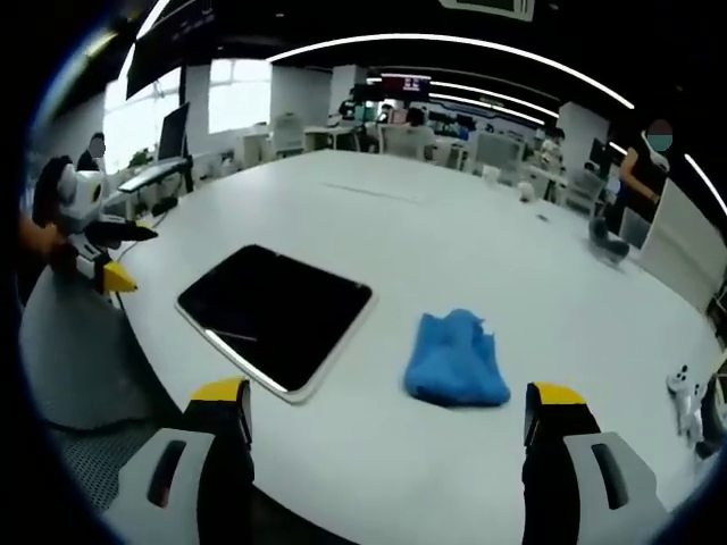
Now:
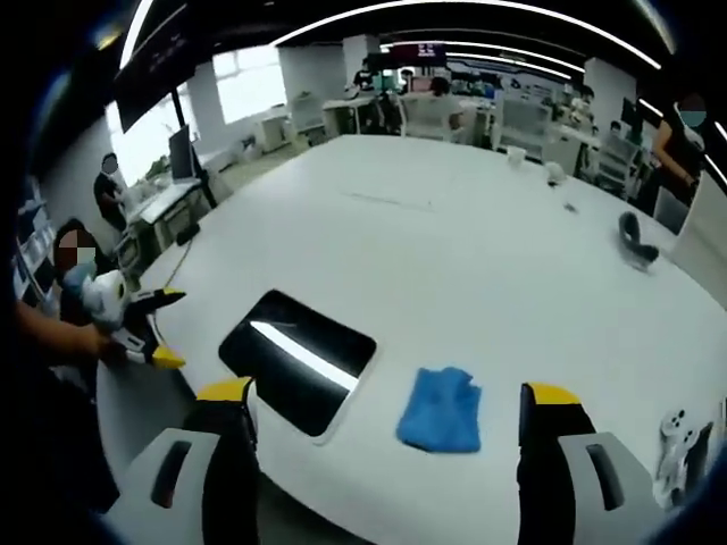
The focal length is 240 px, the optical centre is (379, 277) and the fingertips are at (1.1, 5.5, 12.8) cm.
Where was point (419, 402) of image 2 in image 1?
[428, 346]
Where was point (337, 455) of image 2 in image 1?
[324, 416]
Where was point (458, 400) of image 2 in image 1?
[474, 343]
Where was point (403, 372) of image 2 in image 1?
[403, 323]
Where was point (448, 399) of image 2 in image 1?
[463, 340]
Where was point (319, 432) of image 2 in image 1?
[299, 385]
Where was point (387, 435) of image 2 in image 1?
[391, 386]
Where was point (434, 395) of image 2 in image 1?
[446, 337]
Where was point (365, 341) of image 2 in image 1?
[358, 287]
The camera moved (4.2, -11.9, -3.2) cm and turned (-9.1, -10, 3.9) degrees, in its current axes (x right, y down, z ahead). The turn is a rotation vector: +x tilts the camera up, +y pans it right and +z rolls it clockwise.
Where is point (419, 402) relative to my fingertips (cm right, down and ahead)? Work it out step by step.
Match in image 1: (428, 346)
Lens distortion: too large to triangulate
Depth by eye ≈ 24.5 cm
Right of the camera ≈ 4.6 cm
Down from the camera ≈ 14.3 cm
From the fingertips = (right, down, depth) - fingertips = (4.6, 14.3, 24.5) - (1.1, 5.5, 12.8) = (3.5, 8.8, 11.7) cm
Would closing now pinch that exact spot? no
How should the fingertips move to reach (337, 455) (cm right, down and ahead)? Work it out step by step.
Match in image 1: (324, 416)
Lens distortion: too large to triangulate
Depth by eye ≈ 21.8 cm
Right of the camera ≈ -4.8 cm
Down from the camera ≈ 20.7 cm
From the fingertips = (right, down, depth) - fingertips = (-4.8, 20.7, 21.8) - (1.1, 5.5, 12.8) = (-5.9, 15.2, 9.0) cm
Would closing now pinch that exact spot? no
